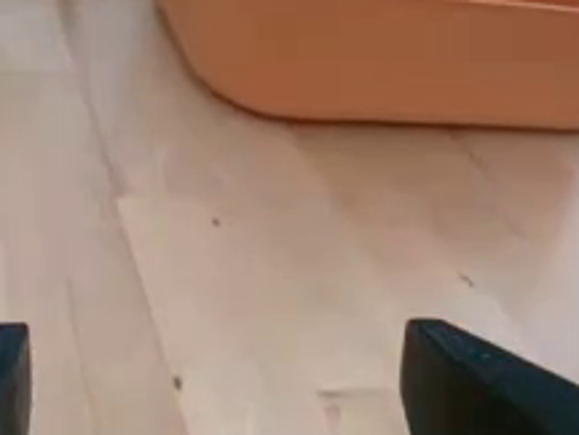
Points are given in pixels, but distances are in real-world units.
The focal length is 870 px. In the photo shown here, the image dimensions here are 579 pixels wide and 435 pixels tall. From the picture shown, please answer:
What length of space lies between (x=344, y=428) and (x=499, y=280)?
114mm

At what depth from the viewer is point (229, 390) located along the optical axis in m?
0.270

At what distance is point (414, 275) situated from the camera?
345mm

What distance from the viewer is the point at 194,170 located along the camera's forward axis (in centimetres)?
35.5

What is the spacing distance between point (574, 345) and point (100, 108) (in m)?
0.209

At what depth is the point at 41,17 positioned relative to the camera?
0.416 metres

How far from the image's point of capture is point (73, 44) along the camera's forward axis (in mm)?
404

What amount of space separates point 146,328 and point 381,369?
0.080 metres

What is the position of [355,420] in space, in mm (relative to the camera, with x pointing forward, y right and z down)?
(278, 19, 63)

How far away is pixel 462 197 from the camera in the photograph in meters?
0.399

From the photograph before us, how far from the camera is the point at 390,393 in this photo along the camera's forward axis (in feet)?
0.959

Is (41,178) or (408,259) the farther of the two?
(408,259)

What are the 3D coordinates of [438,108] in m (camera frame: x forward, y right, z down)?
(0.425, 0.067, -0.051)

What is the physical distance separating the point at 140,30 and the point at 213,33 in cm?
7.2

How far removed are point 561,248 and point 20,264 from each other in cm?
23.0

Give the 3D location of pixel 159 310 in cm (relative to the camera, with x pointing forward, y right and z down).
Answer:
(28.8, -4.4, 3.1)

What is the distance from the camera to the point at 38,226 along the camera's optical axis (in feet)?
0.985

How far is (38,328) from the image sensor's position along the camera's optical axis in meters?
0.264

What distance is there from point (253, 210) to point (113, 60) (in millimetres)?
114
